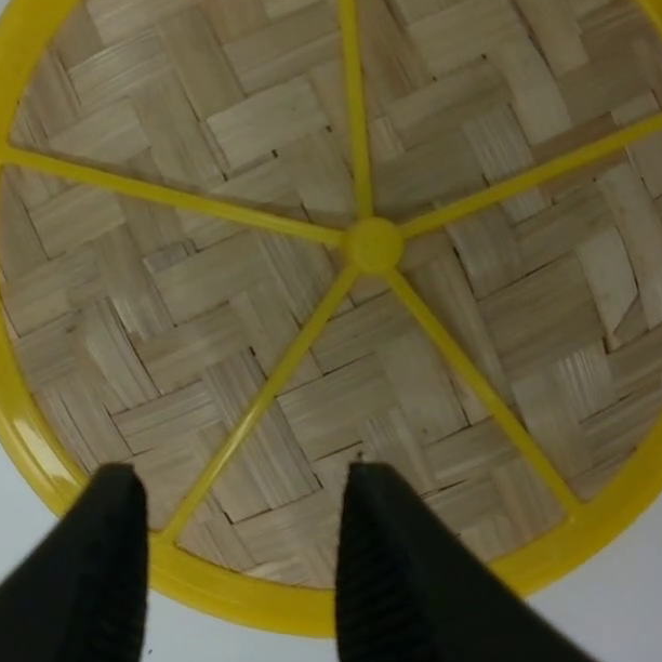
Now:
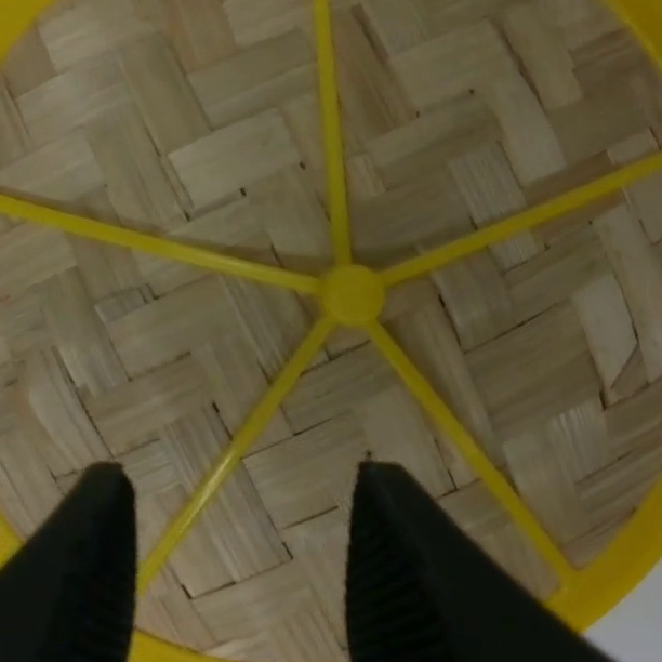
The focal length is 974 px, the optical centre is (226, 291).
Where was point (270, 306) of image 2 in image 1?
[301, 258]
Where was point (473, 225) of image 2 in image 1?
[485, 182]
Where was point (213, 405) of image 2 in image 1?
[250, 348]
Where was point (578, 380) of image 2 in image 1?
[582, 326]
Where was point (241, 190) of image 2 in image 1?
[273, 152]
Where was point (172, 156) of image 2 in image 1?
[210, 121]
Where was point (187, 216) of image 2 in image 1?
[225, 176]
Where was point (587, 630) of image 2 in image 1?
[593, 553]
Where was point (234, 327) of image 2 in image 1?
[267, 277]
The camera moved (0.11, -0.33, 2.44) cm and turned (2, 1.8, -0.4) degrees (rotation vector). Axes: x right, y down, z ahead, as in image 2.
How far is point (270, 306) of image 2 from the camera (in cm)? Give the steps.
Match in image 1: (301, 258)
Lens distortion: small
Without the rotation = (301, 258) rotated by (-2, -1.8, 0.4) degrees = (270, 292)
Parallax in y = 292 - 306 = -14 px
Pixels from centre = 292 - 291 = 1 px
Depth = (focal length * move down - pixels from centre * move ahead) / parallax = (974 * (-0.33) - 1 * 2.44) / (-14) = (-321.42 - 2.44) / (-14) = -323.86 / (-14) = 23.1 cm
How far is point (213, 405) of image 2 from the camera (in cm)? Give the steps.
Match in image 1: (250, 348)
Lens distortion: small
Without the rotation = (250, 348) rotated by (-2, -1.8, 0.4) degrees = (219, 382)
Parallax in y = 382 - 405 = -23 px
Pixels from centre = 382 - 291 = 91 px
Depth = (focal length * move down - pixels from centre * move ahead) / parallax = (974 * (-0.33) - 91 * 2.44) / (-23) = (-321.42 - 222.04) / (-23) = -543.46 / (-23) = 23.6 cm
